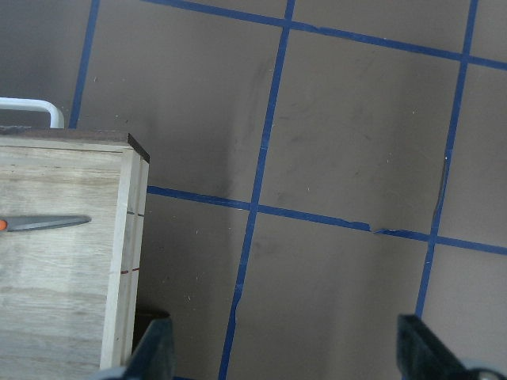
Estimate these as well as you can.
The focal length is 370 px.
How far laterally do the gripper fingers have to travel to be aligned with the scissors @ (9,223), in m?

The lateral move that lines the hand up with the scissors @ (9,223) is 0.25 metres left.

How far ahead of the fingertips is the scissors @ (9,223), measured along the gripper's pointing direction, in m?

Along the tool axis, the scissors @ (9,223) sits beyond the tool tip by 0.19 metres.

